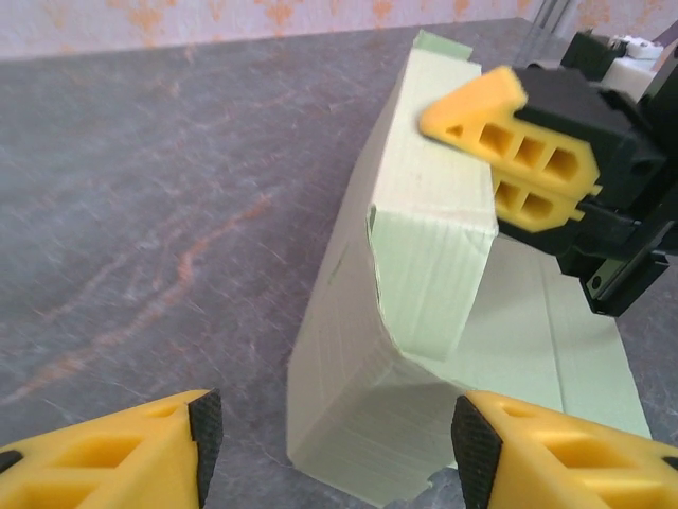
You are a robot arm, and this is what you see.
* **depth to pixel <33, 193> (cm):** 25.4
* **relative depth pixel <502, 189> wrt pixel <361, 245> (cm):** 3.7
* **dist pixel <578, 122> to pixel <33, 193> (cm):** 29.0
